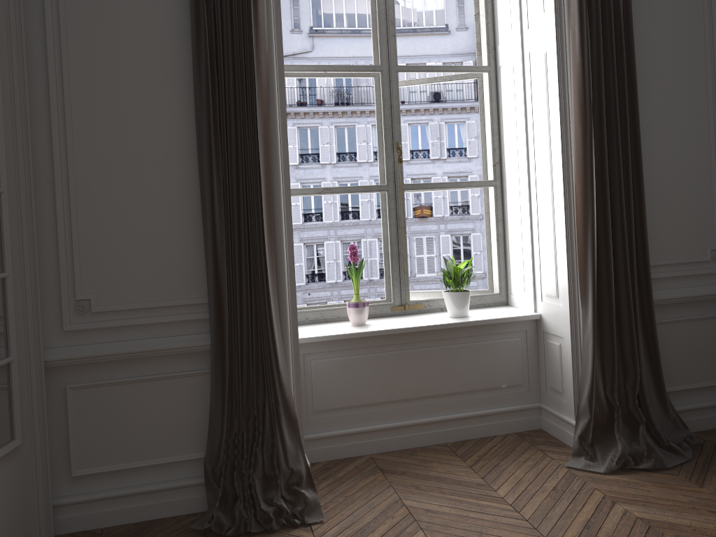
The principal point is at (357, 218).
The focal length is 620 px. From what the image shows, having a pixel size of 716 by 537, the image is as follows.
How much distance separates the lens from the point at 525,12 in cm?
363

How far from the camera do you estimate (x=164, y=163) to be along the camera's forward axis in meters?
2.86

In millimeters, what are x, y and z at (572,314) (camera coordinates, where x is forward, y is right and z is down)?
(3348, 1161, 524)

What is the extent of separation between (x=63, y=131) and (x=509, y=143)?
2.52 meters

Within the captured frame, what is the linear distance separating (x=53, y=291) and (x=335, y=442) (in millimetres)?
1659

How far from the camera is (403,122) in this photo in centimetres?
679

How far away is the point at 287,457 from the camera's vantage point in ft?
9.15

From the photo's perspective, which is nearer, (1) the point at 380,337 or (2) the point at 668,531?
(2) the point at 668,531

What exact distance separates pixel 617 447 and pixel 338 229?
4014 millimetres

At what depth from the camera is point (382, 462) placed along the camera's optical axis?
3.31m

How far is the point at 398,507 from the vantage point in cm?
280

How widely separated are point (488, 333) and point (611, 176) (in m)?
1.12

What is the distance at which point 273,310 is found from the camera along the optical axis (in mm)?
2846

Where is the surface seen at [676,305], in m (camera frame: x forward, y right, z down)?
(3.52, 1.81, 0.50)

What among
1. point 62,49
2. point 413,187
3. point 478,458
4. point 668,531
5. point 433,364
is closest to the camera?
point 668,531

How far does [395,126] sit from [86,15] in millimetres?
1813

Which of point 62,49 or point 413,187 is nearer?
point 62,49

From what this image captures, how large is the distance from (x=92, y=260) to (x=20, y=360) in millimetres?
503

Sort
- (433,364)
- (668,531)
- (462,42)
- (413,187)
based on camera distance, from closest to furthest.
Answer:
(668,531) → (433,364) → (413,187) → (462,42)

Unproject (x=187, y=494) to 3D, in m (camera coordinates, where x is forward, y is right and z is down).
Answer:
(2.85, -0.79, 1.27)

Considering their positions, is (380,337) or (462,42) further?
(462,42)

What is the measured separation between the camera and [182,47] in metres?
2.88

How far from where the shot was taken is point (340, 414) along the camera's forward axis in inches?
134
